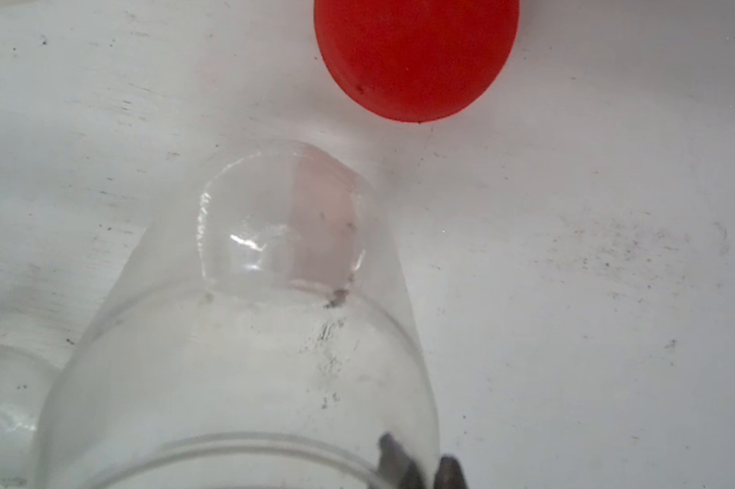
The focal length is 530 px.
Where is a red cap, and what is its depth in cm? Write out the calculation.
Pixel: (415, 9)
Edges: (314, 7), (518, 7)
Size in the image = 518 - 314 = 204 px
Real size ~ 6.4 cm
Depth = focal length * real size / size in the image = 530 * 6.4 / 204 = 16.6 cm
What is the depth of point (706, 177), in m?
0.216
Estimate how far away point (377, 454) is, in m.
0.084
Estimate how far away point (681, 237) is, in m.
0.220
